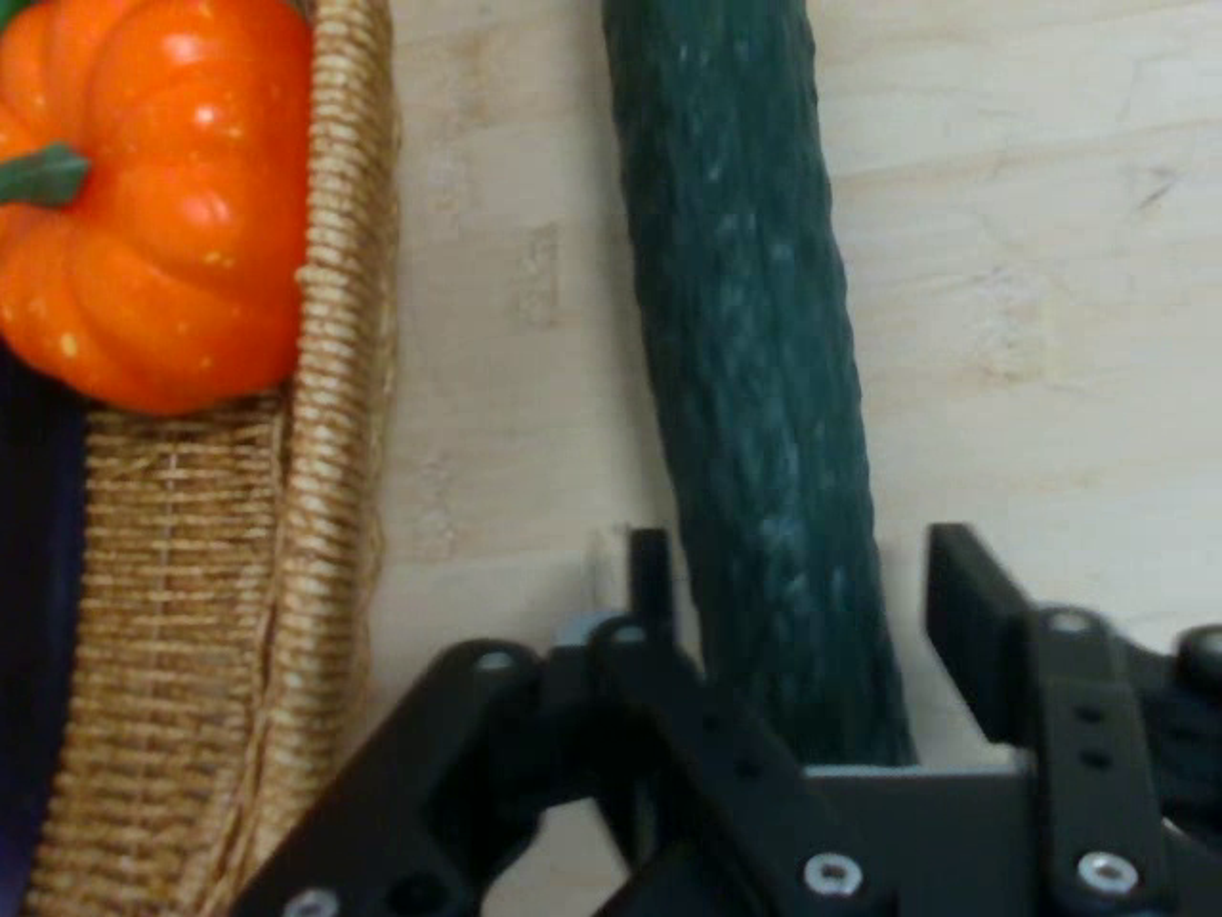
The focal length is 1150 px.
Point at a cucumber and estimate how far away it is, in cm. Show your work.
Location: (745, 381)
Endpoints: (656, 397), (856, 368)
Apparent size = sqrt((856 - 656)**2 + (397 - 368)**2) = 202 px
Real size ~ 3.5 cm
Distance = focal length * real size / apparent size = 1150 * 3.5 / 202 = 19.9 cm
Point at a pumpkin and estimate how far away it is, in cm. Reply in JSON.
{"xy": [165, 213], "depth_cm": 19.8}
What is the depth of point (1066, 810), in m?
0.100
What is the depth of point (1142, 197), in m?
0.228
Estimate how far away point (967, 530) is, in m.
0.186
